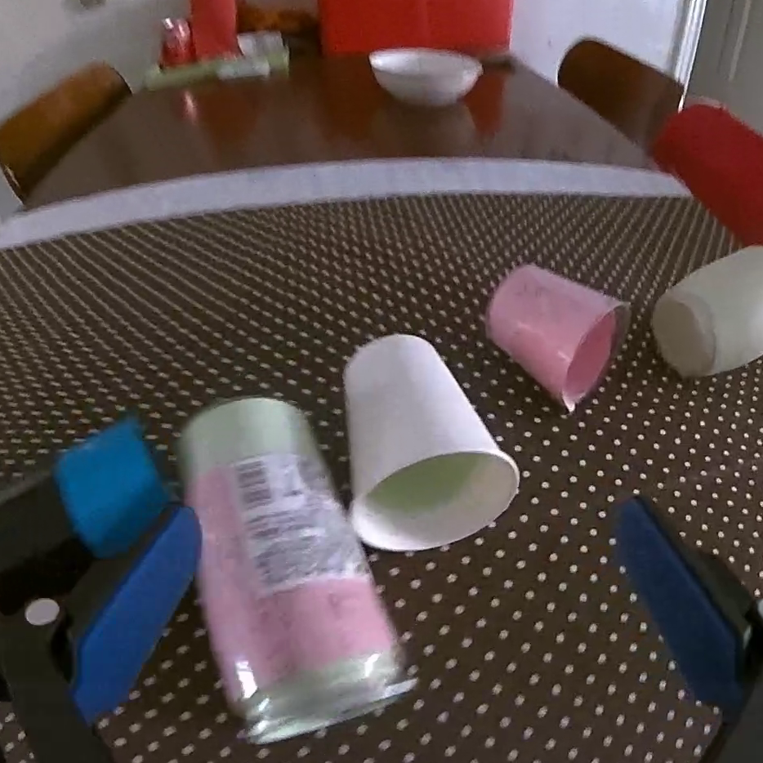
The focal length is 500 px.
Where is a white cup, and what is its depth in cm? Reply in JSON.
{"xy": [421, 443], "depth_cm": 19.4}
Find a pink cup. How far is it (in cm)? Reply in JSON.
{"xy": [555, 333], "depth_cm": 26.5}
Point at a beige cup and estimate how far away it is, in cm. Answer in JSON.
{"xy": [727, 317], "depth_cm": 27.0}
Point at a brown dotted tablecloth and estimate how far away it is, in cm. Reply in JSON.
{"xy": [535, 631], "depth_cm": 20.3}
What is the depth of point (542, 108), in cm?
70.5
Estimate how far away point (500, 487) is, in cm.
22.3
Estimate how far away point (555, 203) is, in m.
0.471
